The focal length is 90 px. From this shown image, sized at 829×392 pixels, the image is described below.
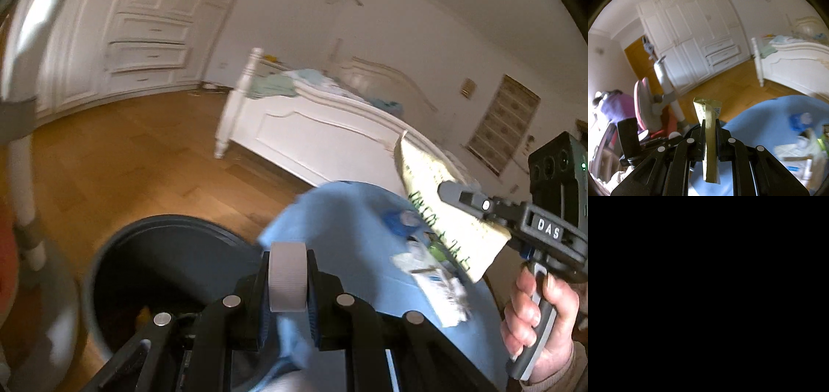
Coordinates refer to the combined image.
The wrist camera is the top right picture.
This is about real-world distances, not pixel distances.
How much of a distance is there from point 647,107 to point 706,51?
1723mm

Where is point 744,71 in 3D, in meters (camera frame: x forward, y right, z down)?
(1.813, 0.742, -0.610)

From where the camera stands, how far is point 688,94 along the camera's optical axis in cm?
192.6

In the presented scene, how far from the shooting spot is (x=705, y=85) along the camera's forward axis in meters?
1.958

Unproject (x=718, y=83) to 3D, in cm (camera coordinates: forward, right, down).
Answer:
(178.8, 18.7, -32.3)

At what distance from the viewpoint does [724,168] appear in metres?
0.184

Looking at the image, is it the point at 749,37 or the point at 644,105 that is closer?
the point at 644,105

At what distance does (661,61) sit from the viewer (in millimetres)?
556

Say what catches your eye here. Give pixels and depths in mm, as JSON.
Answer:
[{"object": "yellowish wrapper", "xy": [709, 120], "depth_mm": 106}]

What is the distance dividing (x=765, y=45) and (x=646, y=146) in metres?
1.319

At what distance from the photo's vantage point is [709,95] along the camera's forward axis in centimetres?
158.2

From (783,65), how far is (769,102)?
0.829 m

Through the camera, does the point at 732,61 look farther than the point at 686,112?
Yes

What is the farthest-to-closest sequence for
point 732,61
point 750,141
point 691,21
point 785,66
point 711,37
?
point 732,61
point 711,37
point 691,21
point 785,66
point 750,141

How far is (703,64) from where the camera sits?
1897 mm

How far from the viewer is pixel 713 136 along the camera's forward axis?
91mm

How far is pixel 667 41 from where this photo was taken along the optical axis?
4.610ft

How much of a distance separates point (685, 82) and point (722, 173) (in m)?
1.906
